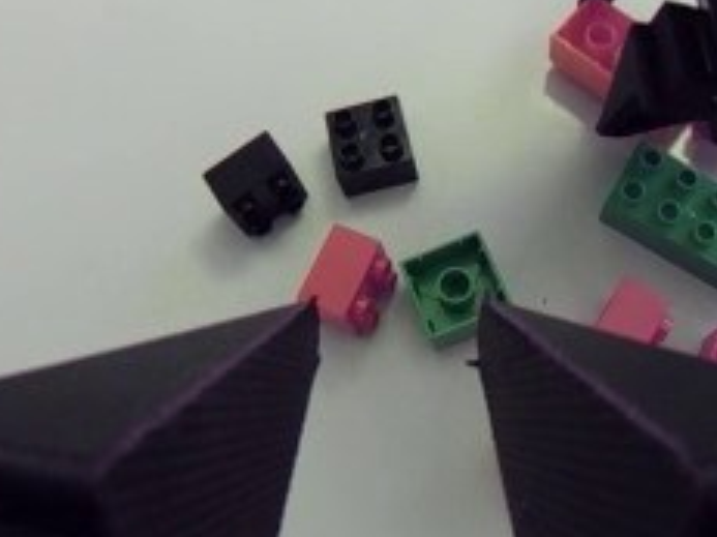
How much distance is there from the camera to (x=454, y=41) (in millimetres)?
305

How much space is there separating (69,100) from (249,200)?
0.456 ft

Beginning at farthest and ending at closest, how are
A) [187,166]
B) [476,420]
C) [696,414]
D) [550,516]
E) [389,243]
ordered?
[187,166] > [389,243] > [476,420] > [550,516] > [696,414]

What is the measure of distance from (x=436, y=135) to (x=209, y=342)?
224mm

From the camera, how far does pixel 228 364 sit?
7.6 centimetres

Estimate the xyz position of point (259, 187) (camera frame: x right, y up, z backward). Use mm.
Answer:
(-38, 30, -267)

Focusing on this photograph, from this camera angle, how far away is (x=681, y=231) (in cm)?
24.1

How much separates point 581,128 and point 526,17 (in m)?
0.063

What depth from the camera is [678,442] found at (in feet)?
0.162

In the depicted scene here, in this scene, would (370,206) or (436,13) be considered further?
(436,13)

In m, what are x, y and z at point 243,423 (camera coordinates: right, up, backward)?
(-0.013, -0.018, -0.079)

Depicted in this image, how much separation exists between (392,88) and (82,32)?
0.589 ft

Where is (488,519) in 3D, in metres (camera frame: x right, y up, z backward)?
(0.045, -0.092, -0.242)

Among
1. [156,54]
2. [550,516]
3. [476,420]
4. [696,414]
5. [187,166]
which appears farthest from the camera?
[156,54]

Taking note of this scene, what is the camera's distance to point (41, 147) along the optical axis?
1.080 feet

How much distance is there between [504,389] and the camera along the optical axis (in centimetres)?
10.4

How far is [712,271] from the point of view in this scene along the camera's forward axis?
0.241m

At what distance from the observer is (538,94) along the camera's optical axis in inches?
11.38

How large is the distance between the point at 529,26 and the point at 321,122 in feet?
0.343

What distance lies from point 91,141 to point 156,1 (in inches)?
3.38

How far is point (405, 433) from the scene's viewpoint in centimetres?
25.8

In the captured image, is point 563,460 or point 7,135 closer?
point 563,460

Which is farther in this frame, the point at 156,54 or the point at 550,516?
the point at 156,54
